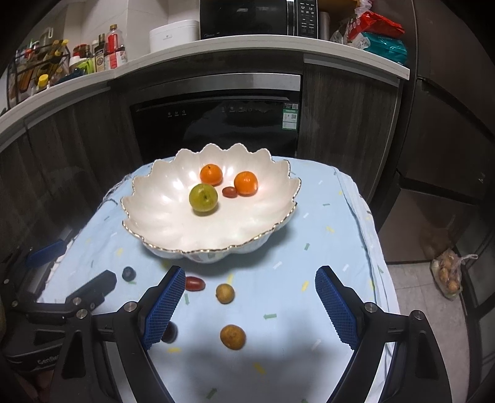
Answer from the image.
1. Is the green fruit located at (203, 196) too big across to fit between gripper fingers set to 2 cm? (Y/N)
Y.
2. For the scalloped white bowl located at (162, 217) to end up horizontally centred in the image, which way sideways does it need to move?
Right.
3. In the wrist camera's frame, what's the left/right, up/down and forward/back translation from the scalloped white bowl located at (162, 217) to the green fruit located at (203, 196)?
7.9 cm right / 3.3 cm up / 1.2 cm back.
